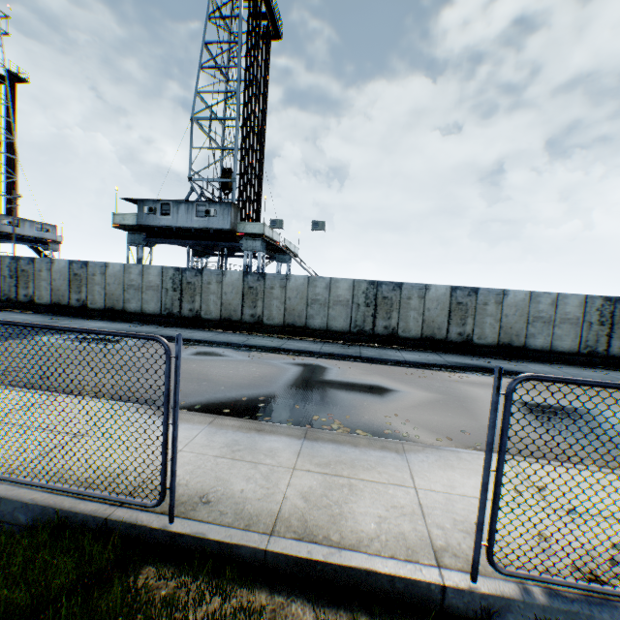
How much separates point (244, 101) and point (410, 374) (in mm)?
25472

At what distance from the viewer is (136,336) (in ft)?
11.5

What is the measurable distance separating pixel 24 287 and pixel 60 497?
2168cm

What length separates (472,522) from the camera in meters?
3.97

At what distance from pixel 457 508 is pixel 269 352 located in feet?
34.3

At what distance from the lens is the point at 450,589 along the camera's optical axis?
3086 millimetres

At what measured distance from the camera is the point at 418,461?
533 cm

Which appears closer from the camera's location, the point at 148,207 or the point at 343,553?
the point at 343,553

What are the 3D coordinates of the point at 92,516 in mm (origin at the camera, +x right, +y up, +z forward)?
(-2561, -2435, 3650)

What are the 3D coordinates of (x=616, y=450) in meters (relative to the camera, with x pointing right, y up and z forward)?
(6.64, -3.05, 6.71)

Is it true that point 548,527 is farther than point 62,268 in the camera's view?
No

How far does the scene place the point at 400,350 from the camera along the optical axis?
615 inches

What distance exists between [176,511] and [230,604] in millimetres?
1243

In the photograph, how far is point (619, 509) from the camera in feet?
9.60

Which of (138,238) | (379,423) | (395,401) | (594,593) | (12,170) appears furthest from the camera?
(12,170)

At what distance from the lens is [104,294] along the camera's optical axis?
61.0ft

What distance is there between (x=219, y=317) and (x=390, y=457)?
1405 centimetres

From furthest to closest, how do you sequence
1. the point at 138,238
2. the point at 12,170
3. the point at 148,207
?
the point at 12,170
the point at 138,238
the point at 148,207

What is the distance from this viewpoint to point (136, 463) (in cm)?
470

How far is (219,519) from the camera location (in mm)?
3715

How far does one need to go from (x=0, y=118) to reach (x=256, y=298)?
1658 inches

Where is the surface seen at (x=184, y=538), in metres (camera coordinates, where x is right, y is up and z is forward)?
(-1.41, -2.57, 3.49)

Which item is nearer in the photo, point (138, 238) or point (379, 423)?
point (379, 423)
